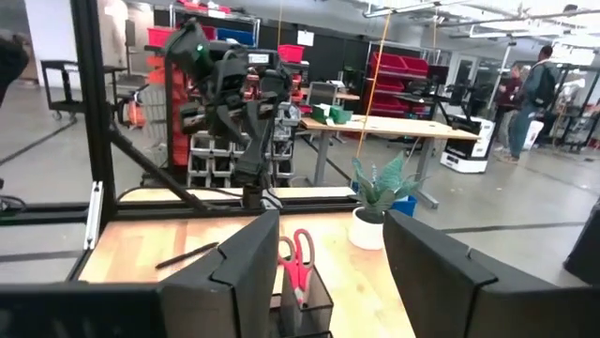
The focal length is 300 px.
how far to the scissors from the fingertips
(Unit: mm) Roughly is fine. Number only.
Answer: 427
